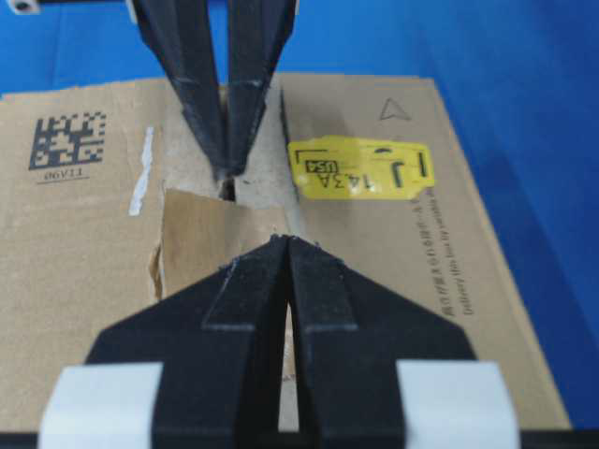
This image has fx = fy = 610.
**What's the depth of the surface at (342, 99) in this frame?**
Its depth is about 27.7 centimetres.

**Can you tell me whether the surface at (278, 198) or the surface at (284, 76) is closer to the camera?**
Looks like the surface at (278, 198).

**The surface at (343, 86): less than 54 centimetres from camera? Reply YES or NO.**
YES

**Which is the more distant of the surface at (57, 349) and the surface at (82, 26)?**
I'd go with the surface at (82, 26).

**What is the distance between the camera and the surface at (568, 32)?**
Close to 50.7 centimetres.

**Tell me the distance between the surface at (284, 76) and the surface at (342, 99).**
I get 2.9 centimetres.

